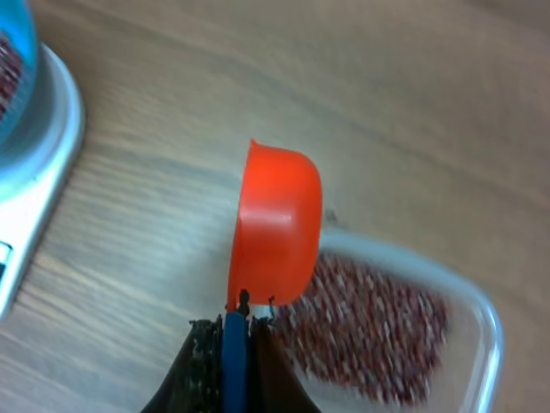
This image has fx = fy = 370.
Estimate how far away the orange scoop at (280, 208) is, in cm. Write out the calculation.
Actual size ≈ 5.4 cm
Opposite edges: (267, 303), (289, 151)
Size in pixels = √((289 - 267)² + (303 - 151)²) = 154 px
Depth = focal length · actual size / size in pixels = 370 · 5.4 / 154 = 13.0 cm
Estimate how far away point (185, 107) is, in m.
0.328
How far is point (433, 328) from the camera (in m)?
0.279
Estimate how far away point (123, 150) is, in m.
0.320
